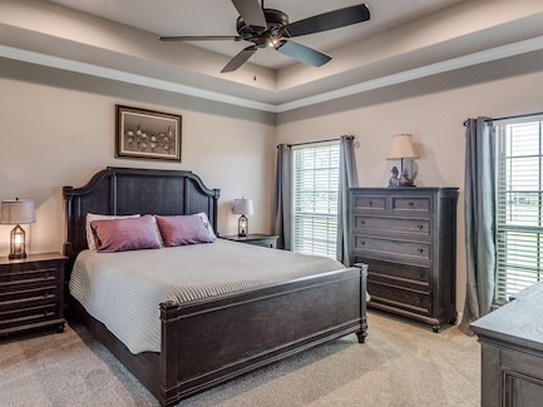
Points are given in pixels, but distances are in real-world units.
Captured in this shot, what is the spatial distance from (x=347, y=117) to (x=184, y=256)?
9.51 ft

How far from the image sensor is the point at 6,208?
10.4ft

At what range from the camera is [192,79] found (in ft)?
14.8

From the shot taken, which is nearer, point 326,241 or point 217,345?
point 217,345

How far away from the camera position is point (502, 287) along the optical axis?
12.8ft

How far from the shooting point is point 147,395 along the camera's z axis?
244 centimetres

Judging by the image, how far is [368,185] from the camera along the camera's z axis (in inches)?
190

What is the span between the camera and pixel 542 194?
3.68 metres

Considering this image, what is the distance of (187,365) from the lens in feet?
7.33

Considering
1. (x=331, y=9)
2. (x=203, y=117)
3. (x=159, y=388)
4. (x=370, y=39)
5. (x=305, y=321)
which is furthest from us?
(x=203, y=117)

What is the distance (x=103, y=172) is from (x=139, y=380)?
8.04 feet

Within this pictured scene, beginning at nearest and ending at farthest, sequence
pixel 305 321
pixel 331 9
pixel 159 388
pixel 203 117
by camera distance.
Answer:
1. pixel 159 388
2. pixel 305 321
3. pixel 331 9
4. pixel 203 117

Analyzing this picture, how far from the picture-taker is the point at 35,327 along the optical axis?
321 centimetres

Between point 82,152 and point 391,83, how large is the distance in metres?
3.64

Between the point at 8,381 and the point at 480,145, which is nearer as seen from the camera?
the point at 8,381

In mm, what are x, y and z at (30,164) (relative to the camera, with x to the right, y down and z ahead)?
(-2448, -394, 3603)

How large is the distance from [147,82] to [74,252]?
2.17 meters

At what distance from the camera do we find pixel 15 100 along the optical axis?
11.5ft

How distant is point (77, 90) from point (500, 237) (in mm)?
4581

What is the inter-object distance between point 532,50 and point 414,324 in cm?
278

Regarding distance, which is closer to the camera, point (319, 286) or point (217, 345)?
point (217, 345)

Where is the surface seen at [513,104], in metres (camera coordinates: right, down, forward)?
(2.22, -0.93, 3.76)

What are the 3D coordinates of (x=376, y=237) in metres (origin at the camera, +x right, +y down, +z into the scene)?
(1.12, 0.37, 4.26)
